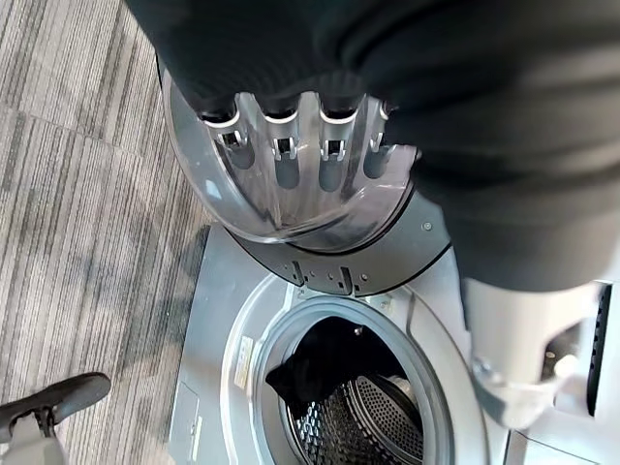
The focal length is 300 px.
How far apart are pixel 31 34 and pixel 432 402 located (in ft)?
2.483

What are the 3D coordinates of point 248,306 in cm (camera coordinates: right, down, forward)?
(-12.2, 10.2, 53.8)

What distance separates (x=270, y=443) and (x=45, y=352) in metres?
0.398

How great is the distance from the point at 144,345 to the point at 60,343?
136 millimetres

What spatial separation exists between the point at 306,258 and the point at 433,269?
16.4 cm

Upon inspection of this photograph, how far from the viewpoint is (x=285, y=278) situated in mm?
469

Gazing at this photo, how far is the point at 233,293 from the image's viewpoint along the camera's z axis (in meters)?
0.563

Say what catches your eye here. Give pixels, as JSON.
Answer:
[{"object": "drum", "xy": [364, 416]}, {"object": "dark garment", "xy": [321, 364]}]

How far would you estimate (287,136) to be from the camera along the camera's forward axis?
141mm

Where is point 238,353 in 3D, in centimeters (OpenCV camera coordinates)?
(-13.8, 18.4, 53.7)

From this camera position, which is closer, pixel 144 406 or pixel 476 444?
pixel 476 444

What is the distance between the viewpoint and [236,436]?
20.12 inches

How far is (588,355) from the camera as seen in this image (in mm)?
281

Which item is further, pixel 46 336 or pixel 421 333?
pixel 46 336

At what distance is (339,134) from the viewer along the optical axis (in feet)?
0.473

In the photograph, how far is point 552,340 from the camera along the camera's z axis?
0.079 meters

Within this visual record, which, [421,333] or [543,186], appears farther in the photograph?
[421,333]

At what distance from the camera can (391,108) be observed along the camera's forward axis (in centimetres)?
6.7
